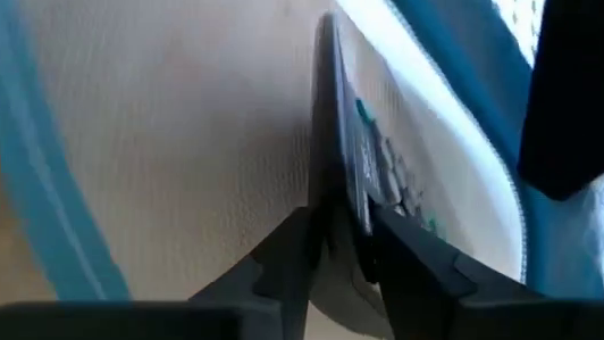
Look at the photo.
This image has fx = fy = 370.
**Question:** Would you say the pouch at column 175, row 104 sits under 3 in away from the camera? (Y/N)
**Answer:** N

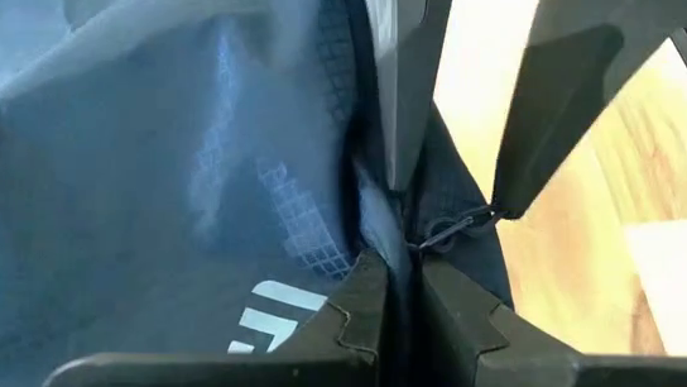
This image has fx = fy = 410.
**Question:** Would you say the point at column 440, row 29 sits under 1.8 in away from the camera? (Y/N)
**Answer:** N

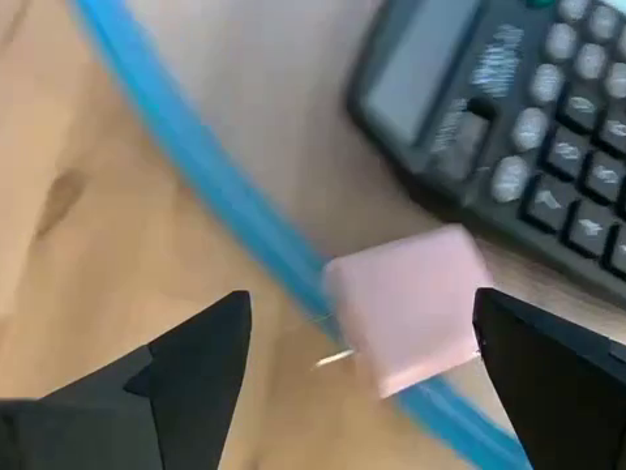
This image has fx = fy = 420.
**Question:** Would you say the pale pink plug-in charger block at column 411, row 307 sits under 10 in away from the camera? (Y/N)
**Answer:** Y

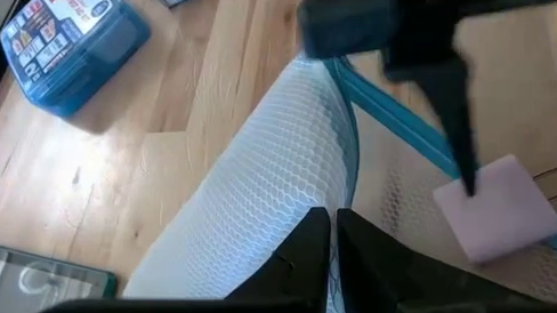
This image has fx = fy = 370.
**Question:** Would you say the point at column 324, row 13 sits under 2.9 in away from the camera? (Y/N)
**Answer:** N

